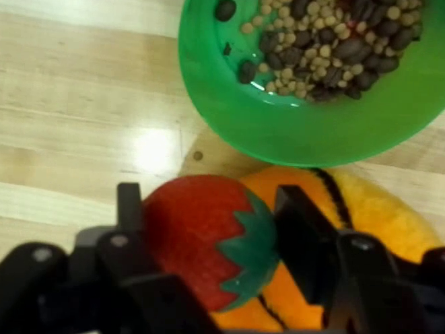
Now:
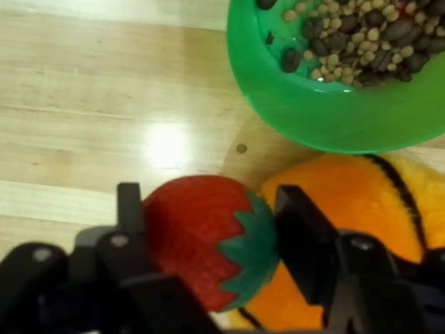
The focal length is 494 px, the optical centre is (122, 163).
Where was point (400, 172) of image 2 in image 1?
[341, 186]
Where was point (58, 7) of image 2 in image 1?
[22, 7]
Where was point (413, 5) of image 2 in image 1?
[363, 24]
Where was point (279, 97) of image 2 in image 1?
[232, 107]
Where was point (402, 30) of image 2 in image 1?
[352, 48]
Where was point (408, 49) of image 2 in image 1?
[358, 67]
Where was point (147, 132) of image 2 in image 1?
[106, 135]
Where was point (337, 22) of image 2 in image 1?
[292, 37]
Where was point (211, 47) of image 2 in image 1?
[170, 54]
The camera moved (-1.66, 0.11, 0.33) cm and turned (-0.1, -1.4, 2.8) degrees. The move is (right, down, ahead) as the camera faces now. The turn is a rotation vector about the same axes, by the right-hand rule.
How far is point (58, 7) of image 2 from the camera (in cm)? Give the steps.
Same point in image 1: (22, 7)
Lens distortion: small
With the camera's turn undone = (22, 7) rotated by (0.1, 1.4, -2.8) degrees = (27, 12)
Disparity in x = 27 - 58 = -31 px
Pixels from centre = 27 - 122 = -95 px
Depth = (focal length · move right - pixels from centre · move ahead) / disparity = (494 · (-1.66) - (-95) · 0.33) / (-31) = (-820.04 - (-31.35)) / (-31) = -788.69 / (-31) = 25.4 cm
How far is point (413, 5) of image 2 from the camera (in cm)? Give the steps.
Same point in image 1: (363, 24)
Lens distortion: small
With the camera's turn undone = (363, 24) rotated by (0.1, 1.4, -2.8) degrees = (371, 9)
Disparity in x = 371 - 413 = -42 px
Pixels from centre = 371 - 122 = 249 px
Depth = (focal length · move right - pixels from centre · move ahead) / disparity = (494 · (-1.66) - 249 · 0.33) / (-42) = (-820.04 - 82.17) / (-42) = -902.21 / (-42) = 21.5 cm
